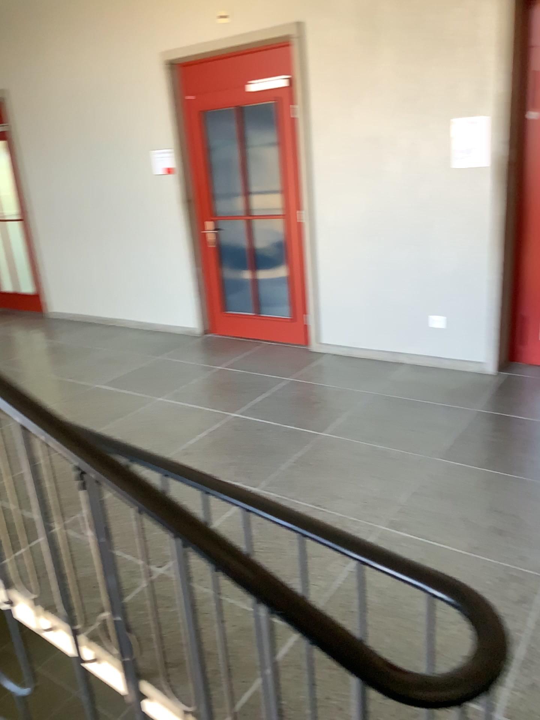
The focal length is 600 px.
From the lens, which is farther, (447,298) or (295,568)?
(447,298)

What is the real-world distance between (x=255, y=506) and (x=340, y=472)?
112 cm

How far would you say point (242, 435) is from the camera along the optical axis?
3598mm

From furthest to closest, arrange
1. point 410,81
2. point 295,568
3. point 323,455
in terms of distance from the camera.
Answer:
point 410,81
point 323,455
point 295,568

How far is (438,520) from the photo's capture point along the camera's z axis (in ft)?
8.63

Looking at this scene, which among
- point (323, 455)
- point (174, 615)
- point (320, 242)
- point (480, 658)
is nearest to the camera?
point (480, 658)

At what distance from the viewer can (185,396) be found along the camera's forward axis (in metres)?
4.24

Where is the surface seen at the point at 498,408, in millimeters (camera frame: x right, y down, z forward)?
(1398, 340, 3641)

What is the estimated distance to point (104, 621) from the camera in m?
2.05

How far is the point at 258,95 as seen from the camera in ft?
15.4

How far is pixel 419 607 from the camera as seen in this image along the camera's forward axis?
212cm

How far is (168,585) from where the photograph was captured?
232 cm

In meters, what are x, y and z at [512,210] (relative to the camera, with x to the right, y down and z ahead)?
(1.57, -0.91, 3.85)

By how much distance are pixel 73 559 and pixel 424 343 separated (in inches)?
118

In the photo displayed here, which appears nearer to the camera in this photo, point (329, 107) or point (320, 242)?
point (329, 107)

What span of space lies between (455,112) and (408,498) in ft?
8.31

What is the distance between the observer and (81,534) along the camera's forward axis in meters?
2.57

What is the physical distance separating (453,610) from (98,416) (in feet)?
10.4

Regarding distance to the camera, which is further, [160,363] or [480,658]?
[160,363]

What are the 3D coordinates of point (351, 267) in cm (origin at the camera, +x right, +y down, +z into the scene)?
(64, -66, 464)

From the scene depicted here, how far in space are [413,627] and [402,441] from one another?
4.61ft

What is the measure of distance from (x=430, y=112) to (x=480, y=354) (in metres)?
1.68

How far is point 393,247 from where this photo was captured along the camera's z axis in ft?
14.4
